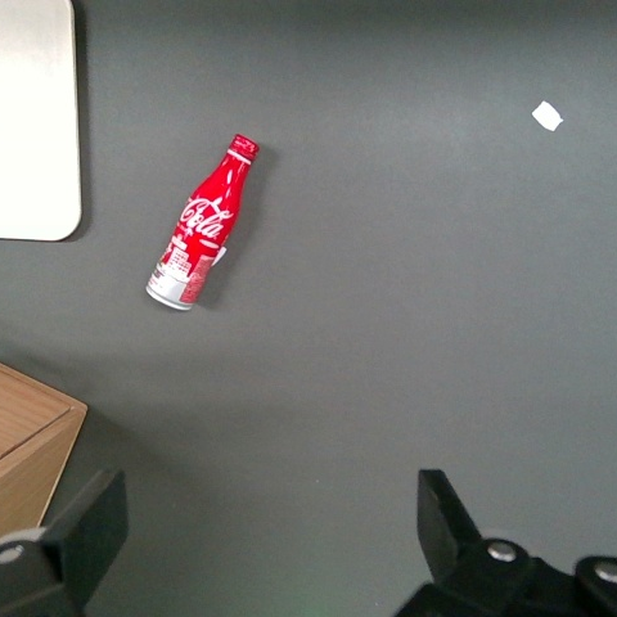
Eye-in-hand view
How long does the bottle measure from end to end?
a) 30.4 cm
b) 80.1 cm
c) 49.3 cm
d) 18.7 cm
d)
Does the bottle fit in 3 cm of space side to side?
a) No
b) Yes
a)
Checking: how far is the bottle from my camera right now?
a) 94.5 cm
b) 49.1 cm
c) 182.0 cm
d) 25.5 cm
b)
